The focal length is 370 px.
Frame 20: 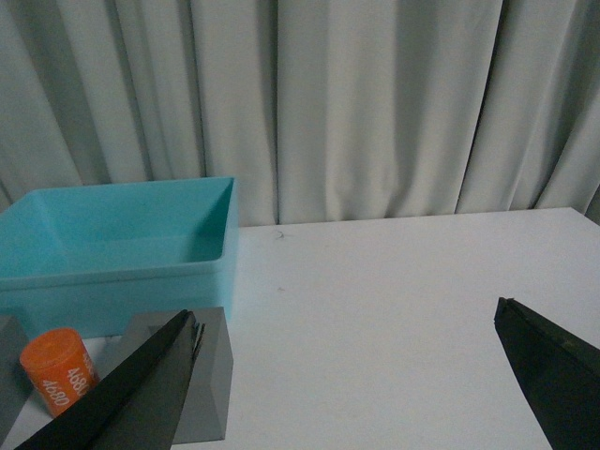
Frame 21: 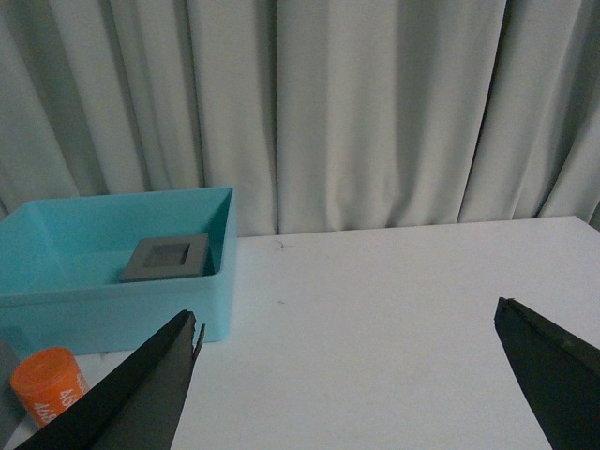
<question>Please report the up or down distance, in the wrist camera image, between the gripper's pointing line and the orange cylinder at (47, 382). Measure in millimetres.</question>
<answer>189 millimetres down</answer>
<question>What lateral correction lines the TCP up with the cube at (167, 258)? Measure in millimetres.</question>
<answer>171 millimetres to the left</answer>
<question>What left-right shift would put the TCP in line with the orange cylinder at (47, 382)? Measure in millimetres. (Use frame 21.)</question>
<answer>214 millimetres to the left</answer>
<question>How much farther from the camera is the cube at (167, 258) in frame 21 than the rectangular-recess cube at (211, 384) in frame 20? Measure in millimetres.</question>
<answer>157 millimetres</answer>
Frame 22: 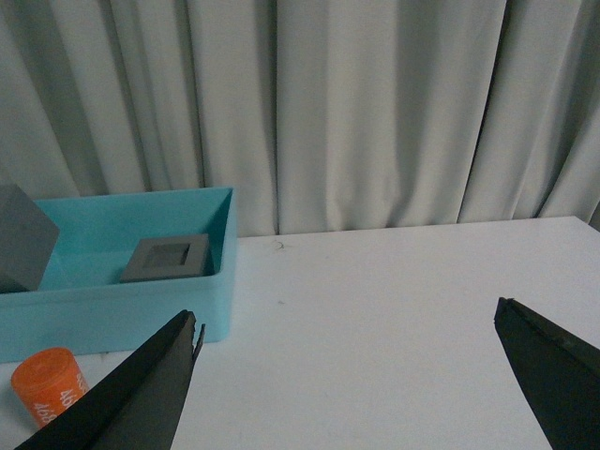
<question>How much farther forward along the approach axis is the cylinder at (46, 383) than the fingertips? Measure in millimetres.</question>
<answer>120 millimetres</answer>
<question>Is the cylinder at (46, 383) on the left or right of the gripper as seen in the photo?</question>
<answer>Left</answer>
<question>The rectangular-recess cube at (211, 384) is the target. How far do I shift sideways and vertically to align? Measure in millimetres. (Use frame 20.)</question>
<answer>79 millimetres to the left / 187 millimetres down</answer>
